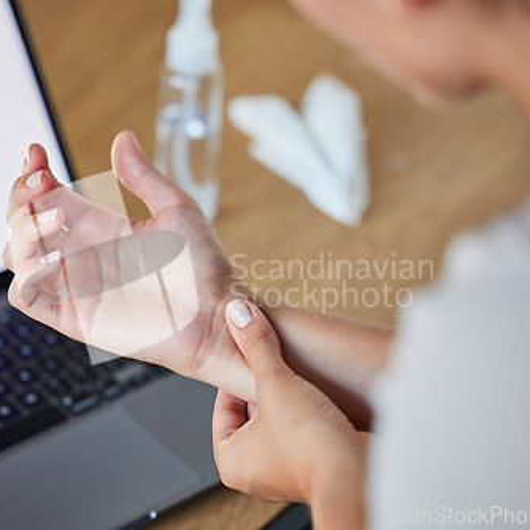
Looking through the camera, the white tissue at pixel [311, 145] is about 38.1 inches away.
